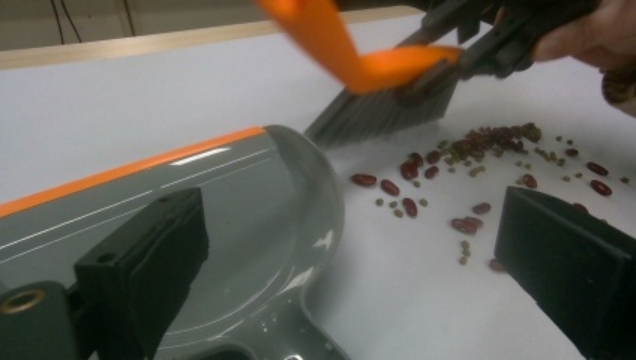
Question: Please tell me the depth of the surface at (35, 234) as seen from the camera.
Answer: The depth at the surface at (35, 234) is 167 millimetres.

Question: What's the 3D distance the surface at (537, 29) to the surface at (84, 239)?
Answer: The distance separating the surface at (537, 29) and the surface at (84, 239) is roughly 281 millimetres.

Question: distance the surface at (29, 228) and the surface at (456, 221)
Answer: The 3D distance between the surface at (29, 228) and the surface at (456, 221) comes to 247 millimetres.

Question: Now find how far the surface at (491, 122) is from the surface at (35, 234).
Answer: Going straight from the surface at (35, 234) to the surface at (491, 122) covers 365 millimetres.

